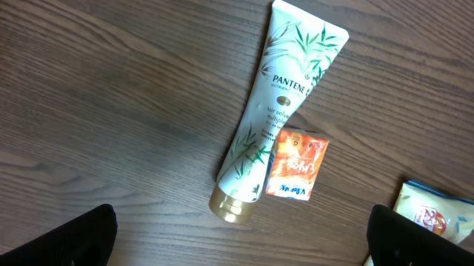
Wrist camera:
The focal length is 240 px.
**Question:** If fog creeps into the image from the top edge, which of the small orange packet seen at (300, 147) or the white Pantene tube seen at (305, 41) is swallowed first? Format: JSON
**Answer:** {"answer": "the white Pantene tube"}

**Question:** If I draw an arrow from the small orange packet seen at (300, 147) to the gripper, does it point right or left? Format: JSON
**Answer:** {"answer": "left"}

